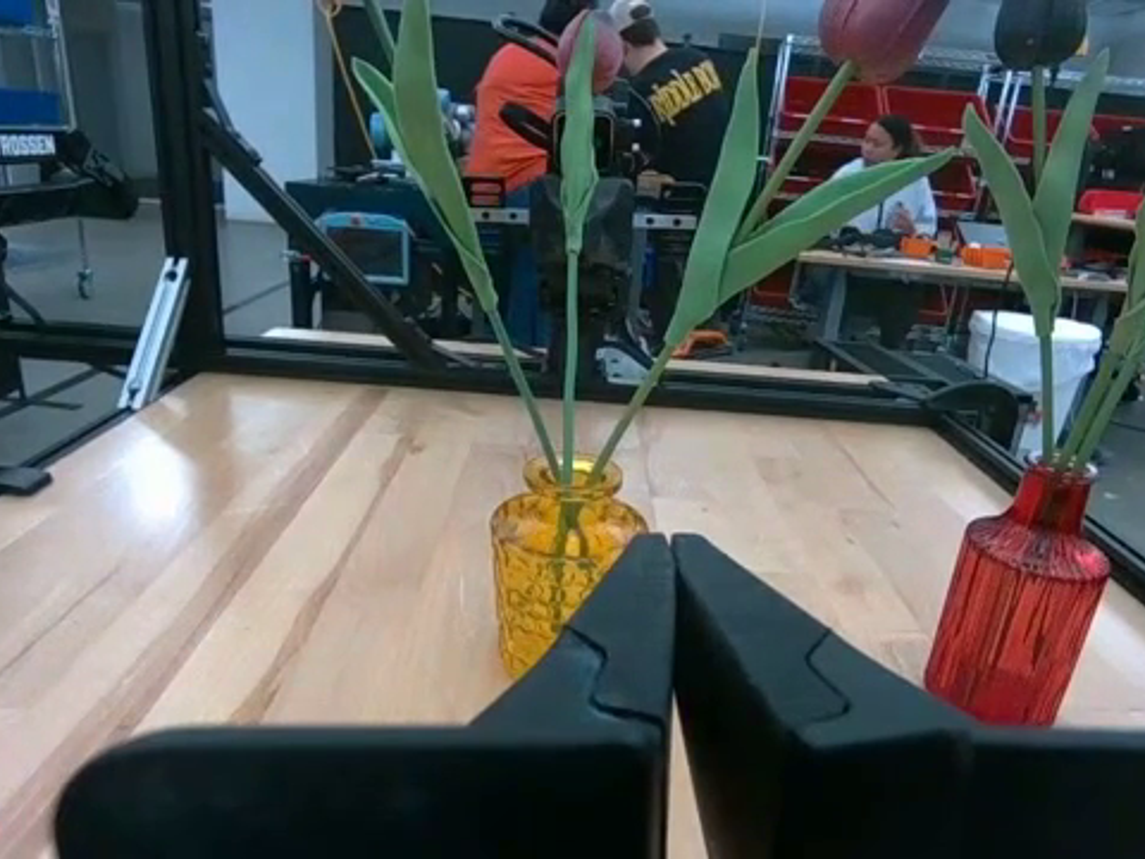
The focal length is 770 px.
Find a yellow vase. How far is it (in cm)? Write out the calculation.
Pixel: (554, 557)
Edges: (497, 605), (612, 466)
Size in the image = √((612 − 497)² + (605 − 466)²) = 180 px
True size ≈ 8.2 cm
Depth = focal length × true size / size in the image = 770 × 8.2 / 180 = 35.1 cm
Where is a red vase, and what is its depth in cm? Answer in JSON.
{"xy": [1031, 571], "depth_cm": 32.8}
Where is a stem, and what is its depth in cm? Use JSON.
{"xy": [671, 347], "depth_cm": 30.8}
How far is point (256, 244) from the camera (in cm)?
382.7
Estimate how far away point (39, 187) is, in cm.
69.3
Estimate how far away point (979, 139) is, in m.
0.321
